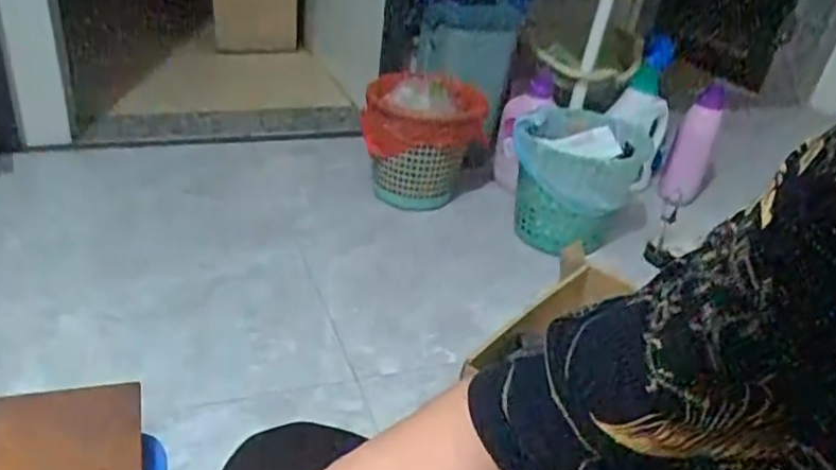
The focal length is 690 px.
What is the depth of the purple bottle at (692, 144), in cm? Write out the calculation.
Edges: (715, 83), (672, 205)
Actual size ≈ 28.6 cm
Size in pixels = √((715 - 672)² + (205 - 83)²) = 129 px
Distance from the camera = focal length · actual size / size in pixels = 690 · 28.6 / 129 = 153.0 cm
